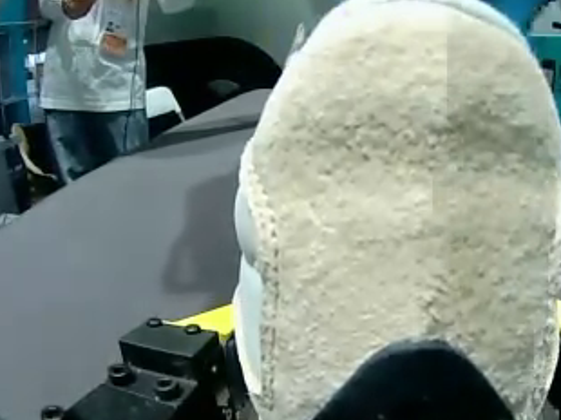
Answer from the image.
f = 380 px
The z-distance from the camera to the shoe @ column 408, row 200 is 5.5 cm.
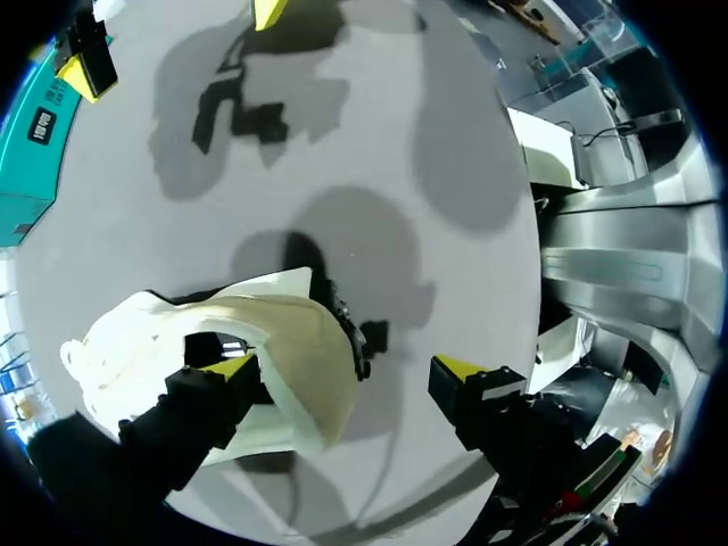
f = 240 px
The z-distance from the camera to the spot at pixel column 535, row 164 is 44.7 cm.
